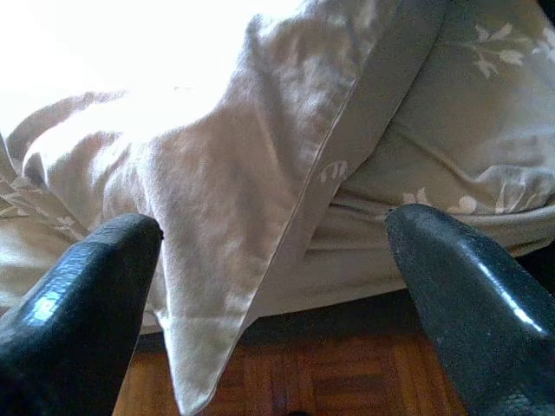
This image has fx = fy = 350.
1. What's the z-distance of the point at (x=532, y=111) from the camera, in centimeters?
31.0
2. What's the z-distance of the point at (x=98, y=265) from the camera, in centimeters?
6.7
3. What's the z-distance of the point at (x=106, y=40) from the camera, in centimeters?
25.3
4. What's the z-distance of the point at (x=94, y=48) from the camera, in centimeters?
25.2
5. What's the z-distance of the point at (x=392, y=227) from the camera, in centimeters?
10.1
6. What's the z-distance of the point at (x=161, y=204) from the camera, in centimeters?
19.7
